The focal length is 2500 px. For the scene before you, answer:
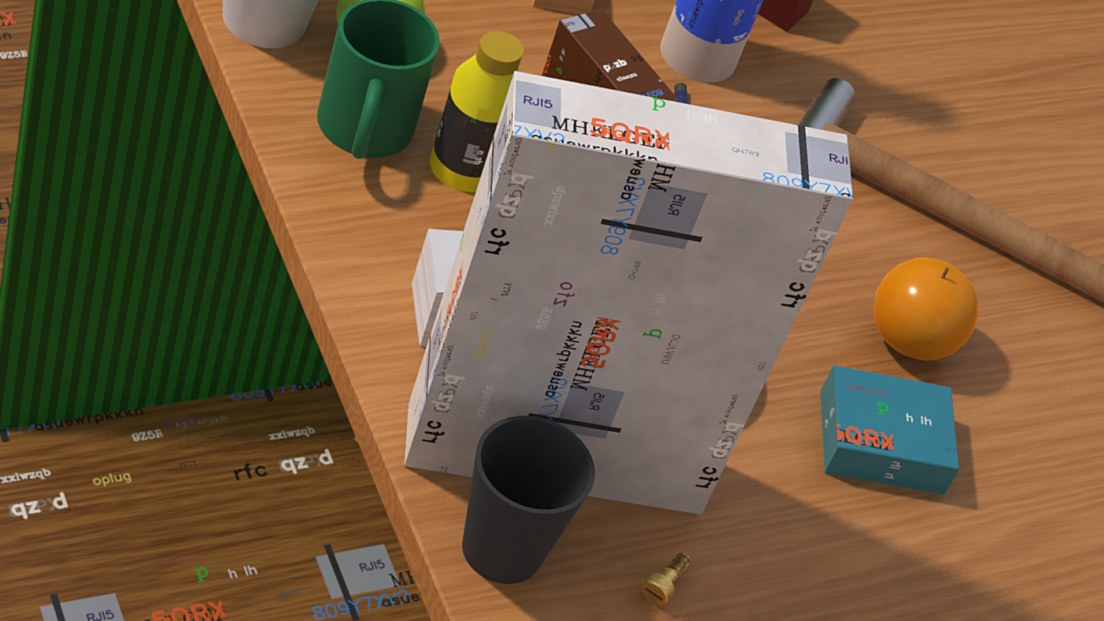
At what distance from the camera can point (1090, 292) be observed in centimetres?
181.9

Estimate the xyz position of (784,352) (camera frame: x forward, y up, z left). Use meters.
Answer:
(1.717, -0.029, -0.160)

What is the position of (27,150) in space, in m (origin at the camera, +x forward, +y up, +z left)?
(2.301, 0.148, 0.483)

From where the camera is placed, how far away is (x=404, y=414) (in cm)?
160.0

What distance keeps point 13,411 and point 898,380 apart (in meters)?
1.210

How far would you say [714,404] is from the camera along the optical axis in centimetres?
152.2

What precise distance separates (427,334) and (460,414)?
11.4 centimetres

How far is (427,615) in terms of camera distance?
258.7 cm

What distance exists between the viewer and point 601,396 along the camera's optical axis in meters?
1.518

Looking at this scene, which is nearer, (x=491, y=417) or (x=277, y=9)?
(x=491, y=417)

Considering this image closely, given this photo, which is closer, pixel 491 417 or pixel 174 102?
pixel 491 417

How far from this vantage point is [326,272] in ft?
5.458

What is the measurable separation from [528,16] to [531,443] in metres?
0.474

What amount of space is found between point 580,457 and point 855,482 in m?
0.240

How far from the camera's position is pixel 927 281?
67.05 inches

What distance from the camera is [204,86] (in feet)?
7.622

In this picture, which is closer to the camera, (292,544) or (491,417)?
(491,417)
